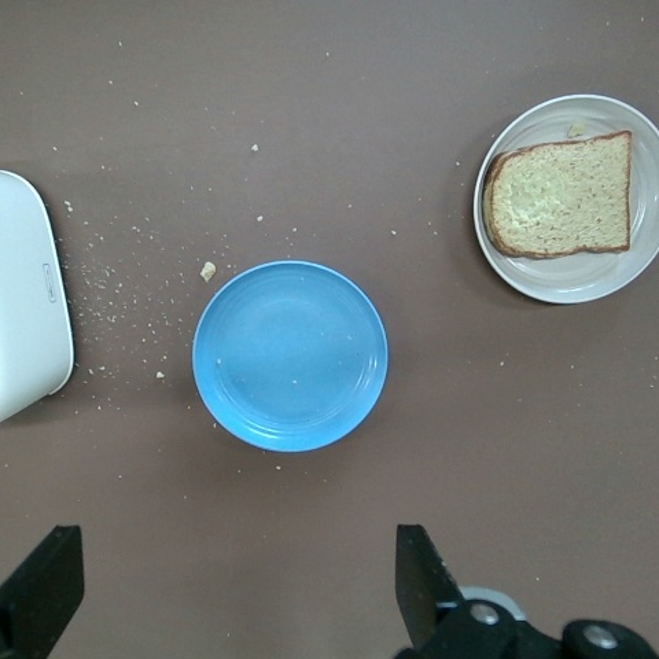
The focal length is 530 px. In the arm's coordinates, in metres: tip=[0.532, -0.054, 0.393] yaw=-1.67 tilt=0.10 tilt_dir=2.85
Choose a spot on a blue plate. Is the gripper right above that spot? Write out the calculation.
Blue plate: pixel (290, 339)
Going straight down, the gripper lands at: (272, 323)
Gap right in the picture ≈ 0.019 m
Gap up in the picture ≈ -0.018 m
Picture right, in the arm's axes = (cos(yaw), sin(yaw)) = (cos(-1.67), sin(-1.67)) = (-0.099, -0.995)
Picture up, in the arm's axes = (-sin(yaw), cos(yaw)) = (0.995, -0.099)
Move = gap right × picture right + gap up × picture up = 0.019 × (-0.099, -0.995) + (-0.018) × (0.995, -0.099) = (-0.020, -0.017) m
Target = tip + move = (0.532, -0.054) + (-0.020, -0.017) = (0.512, -0.071) m
Distance to move = √((-0.020)² + (-0.017)²) = 0.026 m
Lined up (within 0.02 m)? 0.026 ≥ 0.02, so no
